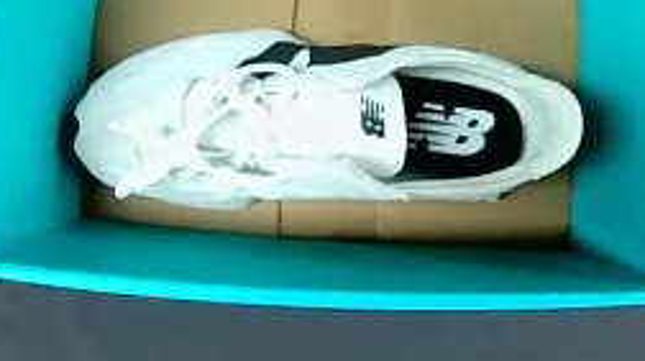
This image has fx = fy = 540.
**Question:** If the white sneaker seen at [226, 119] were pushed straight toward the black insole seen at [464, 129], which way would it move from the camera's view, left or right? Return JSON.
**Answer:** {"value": "right"}

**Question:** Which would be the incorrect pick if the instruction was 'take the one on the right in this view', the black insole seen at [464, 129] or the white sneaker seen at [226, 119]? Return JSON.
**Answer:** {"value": "the white sneaker"}

